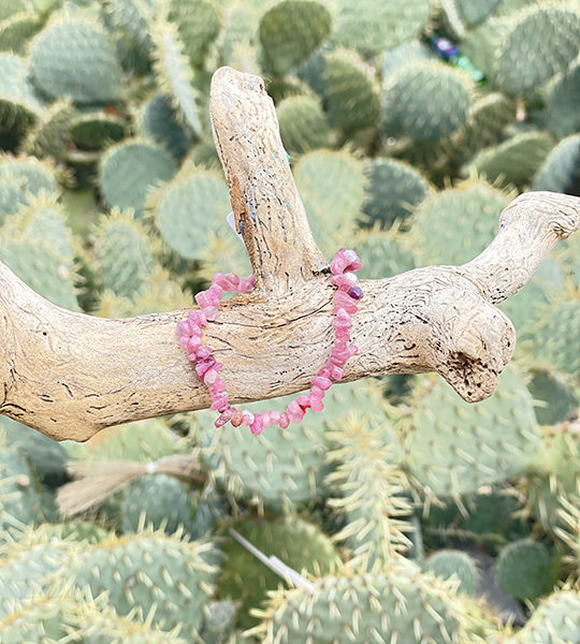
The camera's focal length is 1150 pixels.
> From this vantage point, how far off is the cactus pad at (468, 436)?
1.042 m
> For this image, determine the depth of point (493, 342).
0.630 m
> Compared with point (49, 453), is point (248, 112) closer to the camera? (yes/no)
Yes
